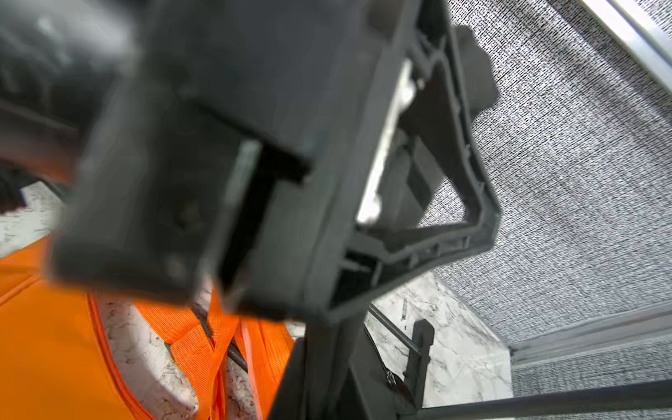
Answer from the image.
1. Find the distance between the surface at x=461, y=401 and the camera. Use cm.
about 52.1 cm
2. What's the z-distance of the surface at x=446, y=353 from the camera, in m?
about 0.563 m
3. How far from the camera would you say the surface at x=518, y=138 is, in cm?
about 51.0 cm
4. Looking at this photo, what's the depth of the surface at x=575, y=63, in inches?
about 16.9 in
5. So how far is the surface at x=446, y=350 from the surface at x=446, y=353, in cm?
about 0.7 cm
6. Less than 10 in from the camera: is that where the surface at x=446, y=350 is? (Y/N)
N
